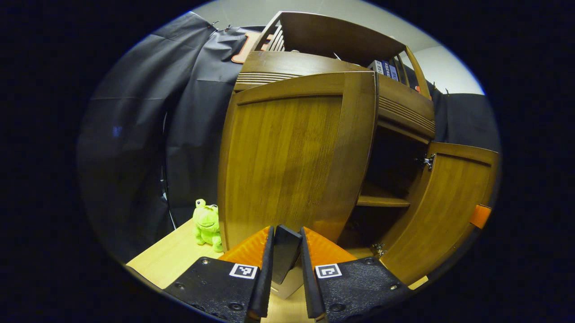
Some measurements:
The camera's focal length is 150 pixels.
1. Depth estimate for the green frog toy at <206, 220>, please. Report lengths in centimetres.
40.0
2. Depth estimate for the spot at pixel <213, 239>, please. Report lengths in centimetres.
40.1
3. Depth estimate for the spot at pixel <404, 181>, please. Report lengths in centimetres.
34.4
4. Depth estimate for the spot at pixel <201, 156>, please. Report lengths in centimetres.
58.5
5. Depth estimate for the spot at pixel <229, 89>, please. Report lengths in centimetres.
54.7
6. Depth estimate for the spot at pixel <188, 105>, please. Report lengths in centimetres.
47.8
